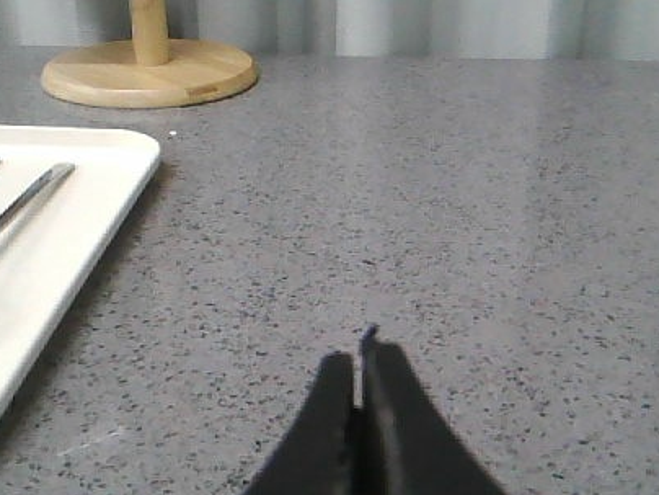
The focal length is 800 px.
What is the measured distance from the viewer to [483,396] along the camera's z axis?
0.883 feet

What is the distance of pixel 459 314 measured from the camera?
31.2 cm

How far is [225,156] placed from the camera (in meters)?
0.453

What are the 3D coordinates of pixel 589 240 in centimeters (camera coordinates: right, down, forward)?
(12.0, -0.3, 36.8)

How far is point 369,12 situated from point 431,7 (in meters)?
0.052

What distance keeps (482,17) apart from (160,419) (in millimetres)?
485

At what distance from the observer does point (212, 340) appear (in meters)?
0.295

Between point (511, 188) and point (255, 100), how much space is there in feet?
0.676

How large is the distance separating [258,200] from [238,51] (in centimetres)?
24.6

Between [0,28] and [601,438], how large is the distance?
23.67 inches

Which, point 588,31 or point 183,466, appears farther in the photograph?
point 588,31

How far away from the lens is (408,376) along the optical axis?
0.343ft

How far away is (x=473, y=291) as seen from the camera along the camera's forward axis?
327 mm

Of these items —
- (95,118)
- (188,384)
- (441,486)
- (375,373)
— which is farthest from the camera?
(95,118)

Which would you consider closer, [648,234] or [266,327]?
[266,327]

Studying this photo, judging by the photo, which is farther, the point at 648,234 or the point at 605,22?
the point at 605,22

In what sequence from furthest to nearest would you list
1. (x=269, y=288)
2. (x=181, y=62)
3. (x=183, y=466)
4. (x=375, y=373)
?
(x=181, y=62), (x=269, y=288), (x=183, y=466), (x=375, y=373)

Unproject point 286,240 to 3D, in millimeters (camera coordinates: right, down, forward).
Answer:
(-19, -3, 363)

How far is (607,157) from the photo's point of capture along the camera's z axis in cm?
46.0

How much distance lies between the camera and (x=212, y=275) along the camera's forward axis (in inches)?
13.21

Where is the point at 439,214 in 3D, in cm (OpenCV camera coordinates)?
(5.4, -1.6, 38.9)

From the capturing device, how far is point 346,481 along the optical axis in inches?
3.29

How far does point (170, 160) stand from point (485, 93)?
0.242 m
